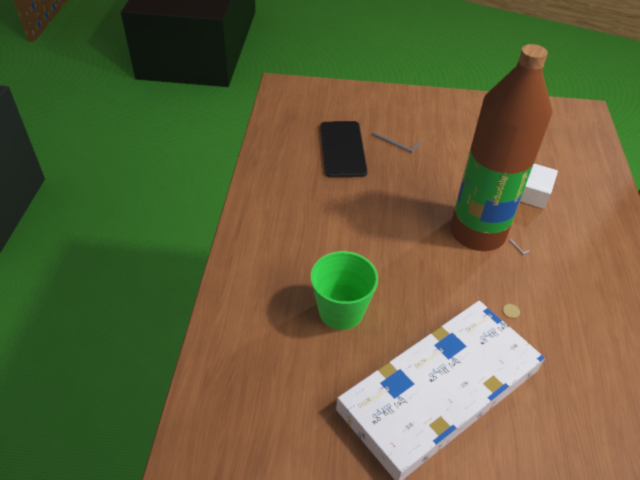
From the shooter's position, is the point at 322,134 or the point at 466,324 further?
the point at 322,134

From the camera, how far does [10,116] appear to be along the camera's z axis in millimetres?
2098

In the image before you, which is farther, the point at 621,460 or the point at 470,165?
the point at 470,165

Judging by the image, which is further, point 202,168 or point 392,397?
point 202,168

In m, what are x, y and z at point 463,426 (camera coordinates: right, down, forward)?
(0.168, 0.218, 0.729)

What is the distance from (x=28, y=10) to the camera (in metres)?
2.96

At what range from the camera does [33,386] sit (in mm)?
1785

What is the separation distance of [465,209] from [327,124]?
0.34 meters

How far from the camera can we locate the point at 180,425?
2.422ft

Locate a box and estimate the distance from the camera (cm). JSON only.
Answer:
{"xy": [437, 388], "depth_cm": 74.7}

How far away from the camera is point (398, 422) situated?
71.6 centimetres

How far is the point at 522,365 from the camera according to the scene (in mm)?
772

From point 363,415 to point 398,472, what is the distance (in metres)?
0.07

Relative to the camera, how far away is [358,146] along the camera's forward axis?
3.580 ft

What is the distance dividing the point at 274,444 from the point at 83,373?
4.179ft

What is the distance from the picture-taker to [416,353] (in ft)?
2.56

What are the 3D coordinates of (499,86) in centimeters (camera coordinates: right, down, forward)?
(22.6, -19.3, 78.2)

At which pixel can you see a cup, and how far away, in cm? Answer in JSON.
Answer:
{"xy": [343, 286], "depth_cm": 86.5}

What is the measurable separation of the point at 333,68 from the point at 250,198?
2104mm
